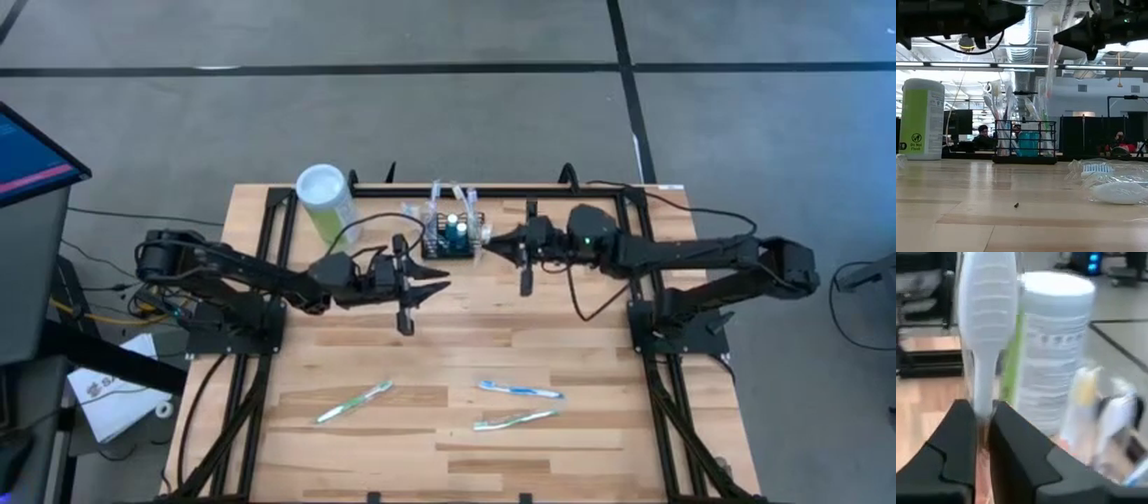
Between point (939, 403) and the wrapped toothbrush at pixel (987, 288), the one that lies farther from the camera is point (939, 403).
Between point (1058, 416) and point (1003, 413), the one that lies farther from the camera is point (1058, 416).
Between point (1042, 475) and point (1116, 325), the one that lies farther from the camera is point (1116, 325).
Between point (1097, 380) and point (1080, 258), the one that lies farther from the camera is point (1080, 258).
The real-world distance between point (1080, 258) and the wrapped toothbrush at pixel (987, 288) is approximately 191 in.
